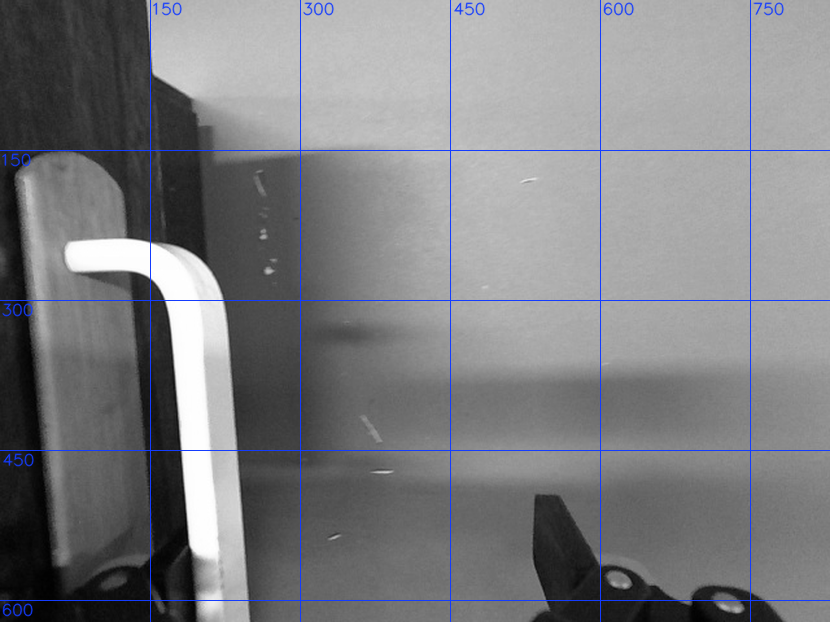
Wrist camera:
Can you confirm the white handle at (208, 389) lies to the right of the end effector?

no

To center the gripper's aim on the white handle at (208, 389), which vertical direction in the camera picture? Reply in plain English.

Go up.

